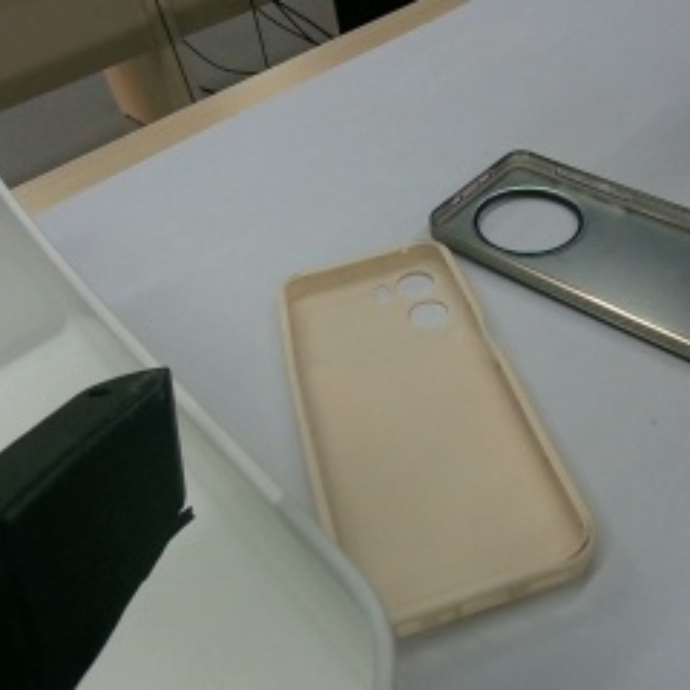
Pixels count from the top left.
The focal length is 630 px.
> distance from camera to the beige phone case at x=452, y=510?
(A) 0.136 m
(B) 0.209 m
B
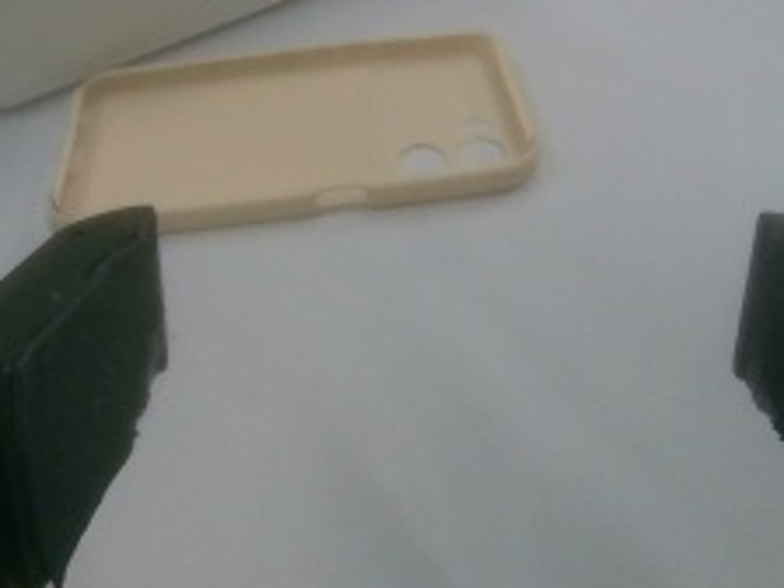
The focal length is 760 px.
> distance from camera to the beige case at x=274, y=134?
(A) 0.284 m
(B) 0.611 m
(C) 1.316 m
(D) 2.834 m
A
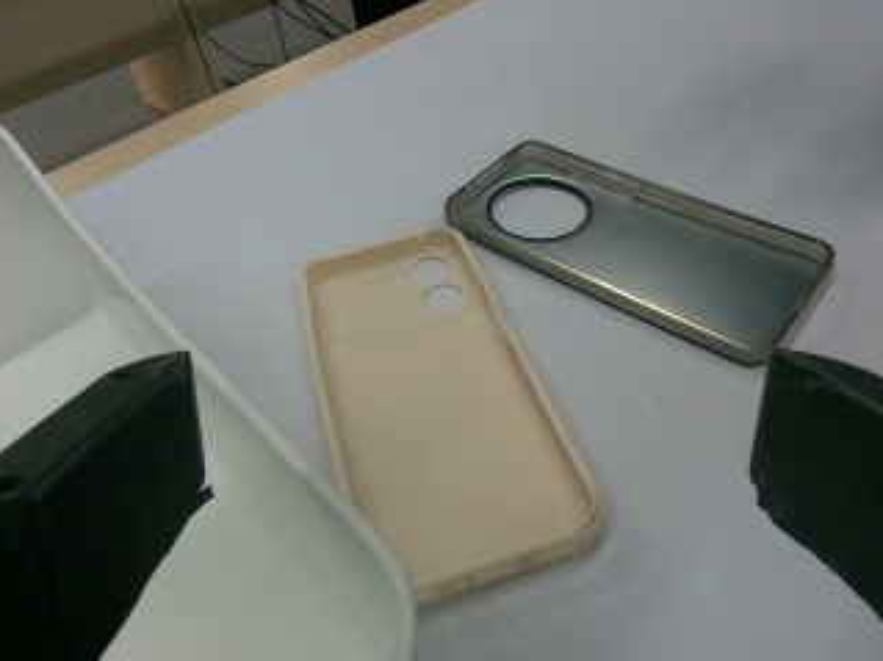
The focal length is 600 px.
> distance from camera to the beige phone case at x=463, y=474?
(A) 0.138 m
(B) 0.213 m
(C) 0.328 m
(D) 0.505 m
B
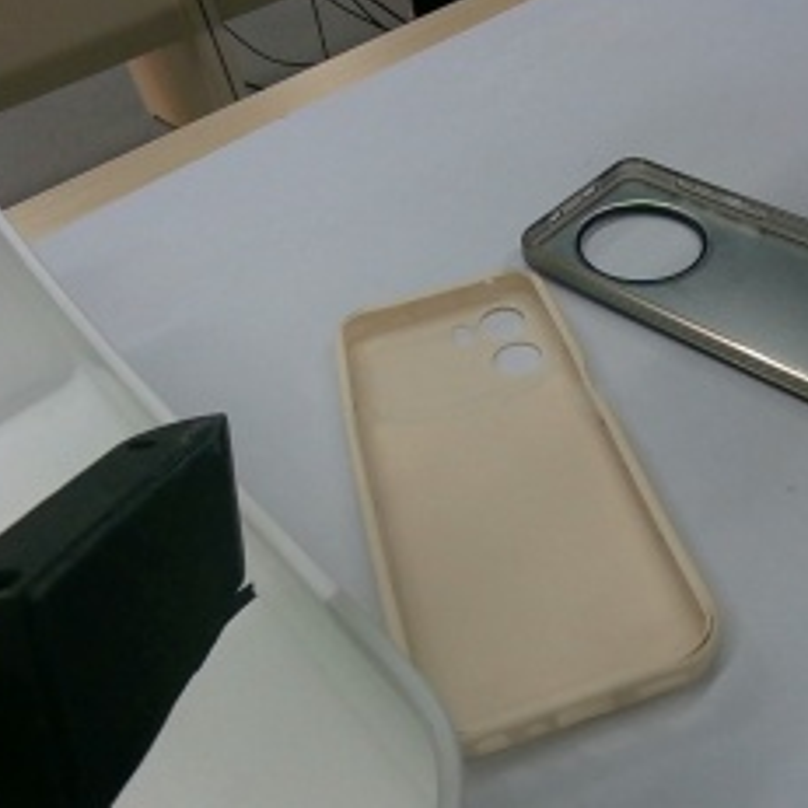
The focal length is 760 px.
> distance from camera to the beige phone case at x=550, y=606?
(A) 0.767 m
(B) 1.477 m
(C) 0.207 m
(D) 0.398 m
C
